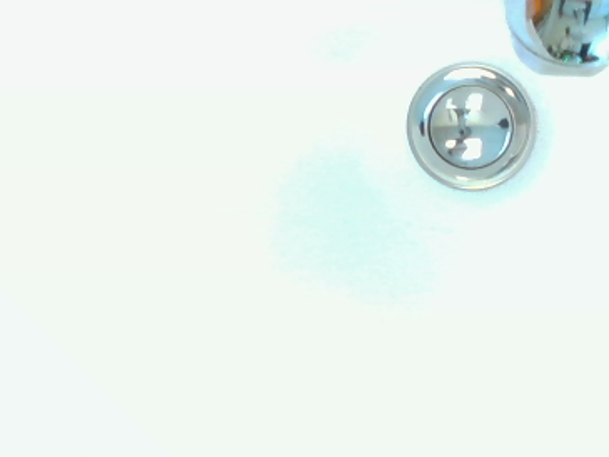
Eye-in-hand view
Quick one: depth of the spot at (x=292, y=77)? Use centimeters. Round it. 53 cm
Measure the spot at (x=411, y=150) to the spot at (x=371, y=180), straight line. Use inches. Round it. 1 in
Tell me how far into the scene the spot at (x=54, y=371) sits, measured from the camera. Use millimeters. 535 mm
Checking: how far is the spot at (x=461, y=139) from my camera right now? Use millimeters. 518 mm
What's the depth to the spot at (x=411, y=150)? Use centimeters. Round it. 53 cm
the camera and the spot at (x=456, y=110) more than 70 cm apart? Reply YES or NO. NO
